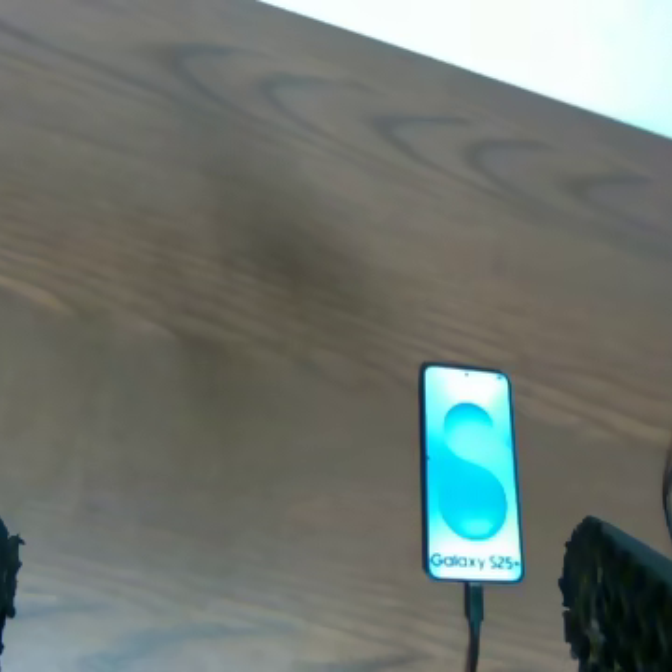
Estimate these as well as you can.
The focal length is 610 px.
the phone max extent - 16.0 cm
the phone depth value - 47.1 cm
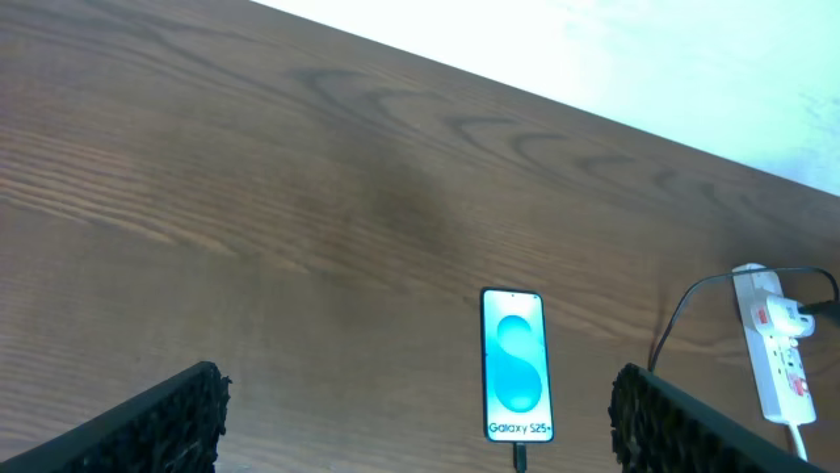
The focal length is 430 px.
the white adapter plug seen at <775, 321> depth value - 52.8 cm
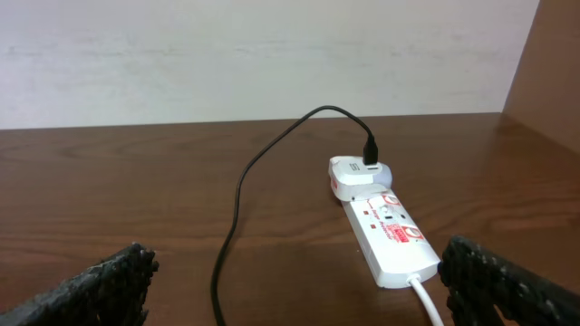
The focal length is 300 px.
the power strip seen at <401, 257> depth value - 27.8 cm
